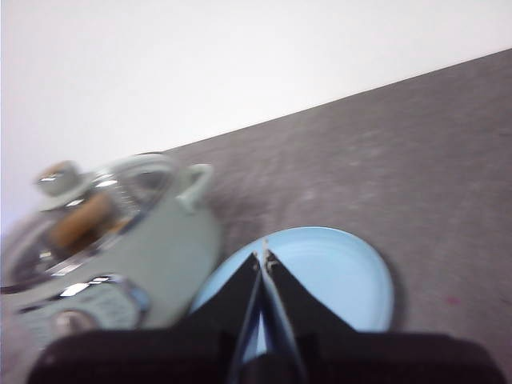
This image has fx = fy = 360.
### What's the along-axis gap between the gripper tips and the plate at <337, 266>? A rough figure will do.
About 211 mm.

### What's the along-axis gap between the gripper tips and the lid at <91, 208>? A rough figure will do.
About 329 mm.

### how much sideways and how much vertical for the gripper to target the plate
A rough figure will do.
Just 79 mm right and 139 mm down.

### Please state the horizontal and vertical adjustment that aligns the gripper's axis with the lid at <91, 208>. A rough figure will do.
Move 228 mm left and 125 mm down.

